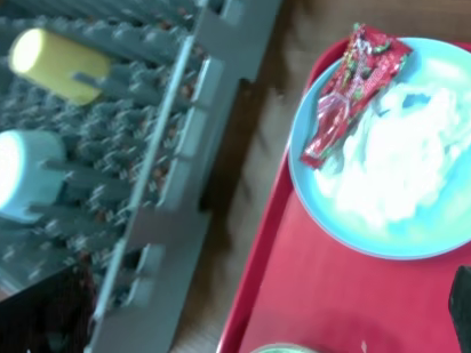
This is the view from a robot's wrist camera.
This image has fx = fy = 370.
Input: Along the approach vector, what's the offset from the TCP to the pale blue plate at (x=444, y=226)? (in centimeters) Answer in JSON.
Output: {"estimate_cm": 16.6}
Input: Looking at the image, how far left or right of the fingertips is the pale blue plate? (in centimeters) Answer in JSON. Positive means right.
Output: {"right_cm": 13.3}
